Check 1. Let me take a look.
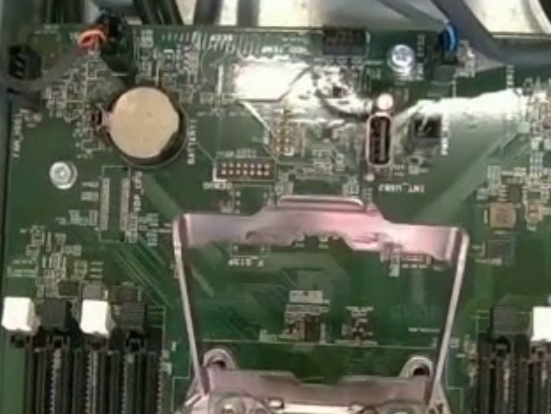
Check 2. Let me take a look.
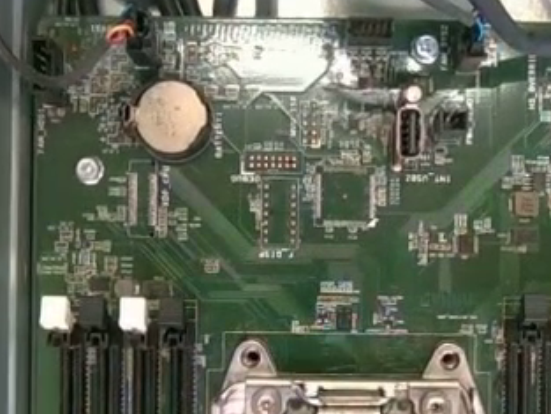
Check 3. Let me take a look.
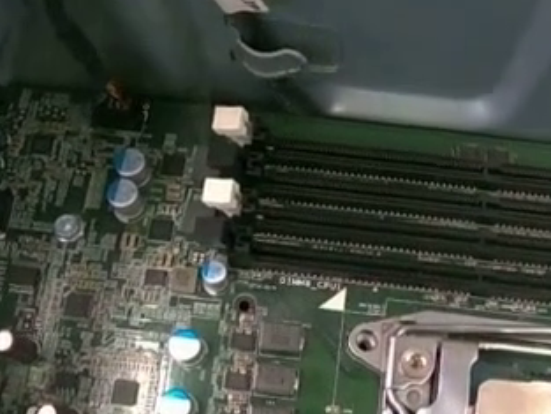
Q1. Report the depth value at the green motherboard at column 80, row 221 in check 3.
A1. 18.9 centimeters.

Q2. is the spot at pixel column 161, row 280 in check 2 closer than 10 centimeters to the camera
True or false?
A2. False.

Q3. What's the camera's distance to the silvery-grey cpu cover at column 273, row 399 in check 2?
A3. 18.6 centimeters.

